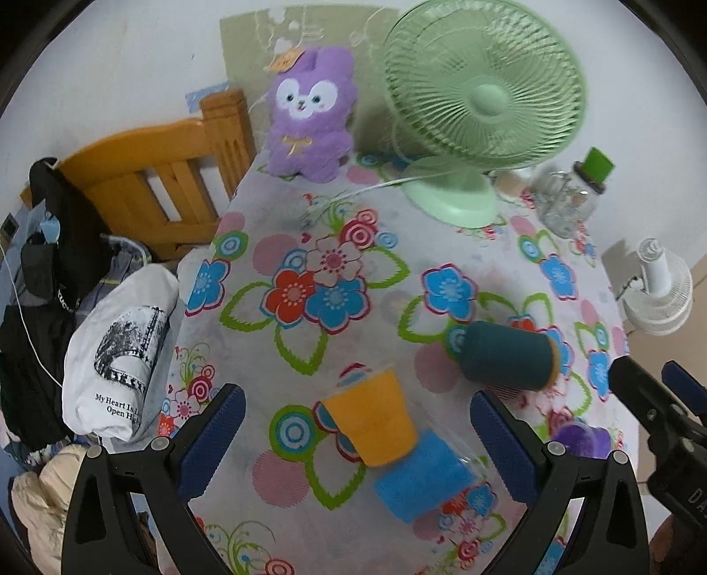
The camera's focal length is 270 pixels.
Of the flowered tablecloth at pixel (283,248) and the teal cup at pixel (504,361), the one in front from the camera's view is the teal cup.
In this image, the depth of pixel (340,240) is roughly 13.6 inches.
Of pixel (406,185) and the light blue cup at pixel (424,482), the camera is farther from pixel (406,185).
